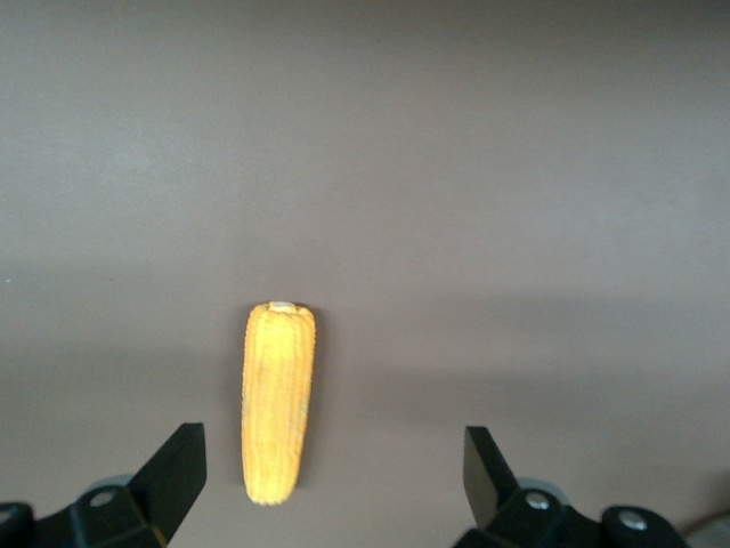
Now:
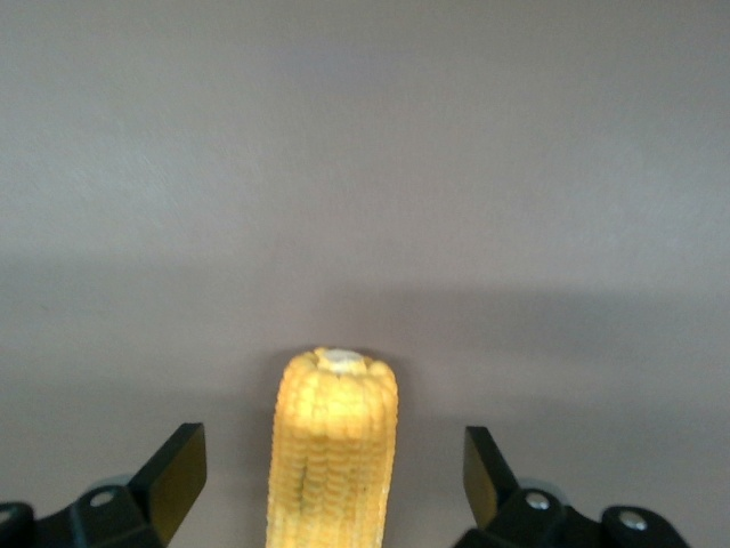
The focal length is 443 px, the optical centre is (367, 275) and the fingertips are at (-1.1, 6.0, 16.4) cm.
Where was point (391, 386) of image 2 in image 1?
[310, 320]
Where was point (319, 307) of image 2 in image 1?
[272, 278]
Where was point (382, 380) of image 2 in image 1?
[304, 317]
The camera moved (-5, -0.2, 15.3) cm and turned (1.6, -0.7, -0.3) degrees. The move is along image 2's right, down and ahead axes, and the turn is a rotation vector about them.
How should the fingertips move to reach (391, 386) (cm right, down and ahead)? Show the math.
Same point in image 1: (310, 320)
Lens distortion: small
Without the rotation = (310, 320) rotated by (-1.6, 0.7, 0.3) degrees = (315, 332)
Disparity in x = 315 - 391 = -76 px
Pixels from centre = 315 - 367 = -52 px
Depth = (focal length * move right - pixels from centre * move ahead) / disparity = (443 * (-5) - (-52) * 15.3) / (-76) = (-2215 - (-795.6)) / (-76) = -1419.4 / (-76) = 18.7 cm
Right of the camera = (x - centre x) * depth / focal length = (391 - 367) * 18.7 / 443 = 1.0 cm
Down from the camera = (y - centre y) * depth / focal length = (386 - 275) * 18.7 / 443 = 4.7 cm
From the fingertips = (right, down, depth) - fingertips = (1.0, 4.7, 18.7) - (-1.1, 6.0, 16.4) = (2.1, -1.3, 2.3) cm
If I closed now, would that point be between the fingertips? no
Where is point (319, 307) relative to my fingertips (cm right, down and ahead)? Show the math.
Same point in image 1: (272, 278)
Lens distortion: small
Without the rotation = (272, 278) rotated by (-1.6, 0.7, 0.3) degrees = (278, 290)
Disparity in x = 278 - 319 = -41 px
Pixels from centre = 278 - 367 = -89 px
Depth = (focal length * move right - pixels from centre * move ahead) / disparity = (443 * (-5) - (-89) * 15.3) / (-41) = (-2215 - (-1361.7)) / (-41) = -853.3 / (-41) = 20.8 cm
Right of the camera = (x - centre x) * depth / focal length = (319 - 367) * 20.8 / 443 = -2.3 cm
Down from the camera = (y - centre y) * depth / focal length = (307 - 275) * 20.8 / 443 = 1.5 cm
From the fingertips = (right, down, depth) - fingertips = (-2.3, 1.5, 20.8) - (-1.1, 6.0, 16.4) = (-1.2, -4.5, 4.4) cm
If I closed now, would that point be between the fingertips? no
